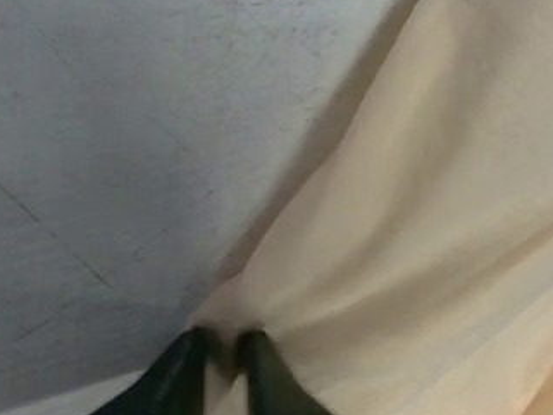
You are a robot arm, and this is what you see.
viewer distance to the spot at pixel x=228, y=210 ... 5.3 inches.
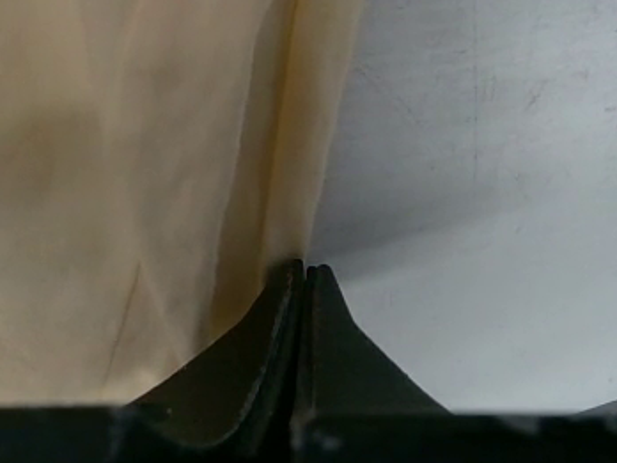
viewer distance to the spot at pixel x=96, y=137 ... 4.8 inches.
